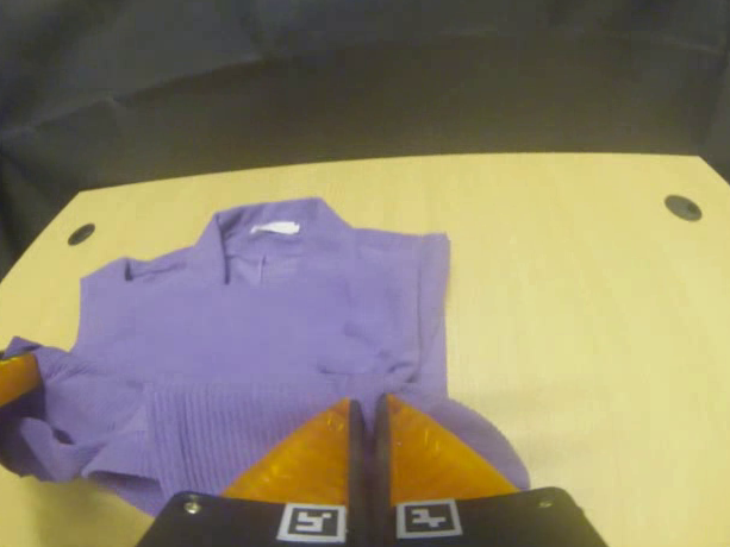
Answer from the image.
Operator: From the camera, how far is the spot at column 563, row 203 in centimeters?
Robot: 38.7 centimeters
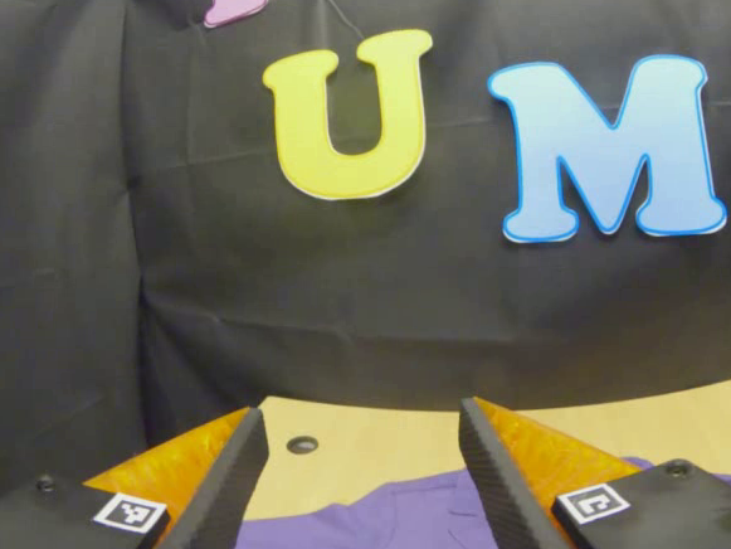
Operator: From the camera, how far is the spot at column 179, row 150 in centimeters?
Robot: 94.6 centimeters
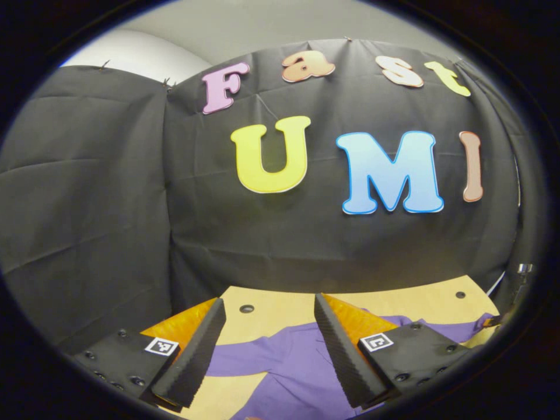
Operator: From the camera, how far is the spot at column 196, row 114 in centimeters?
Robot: 95.9 centimeters
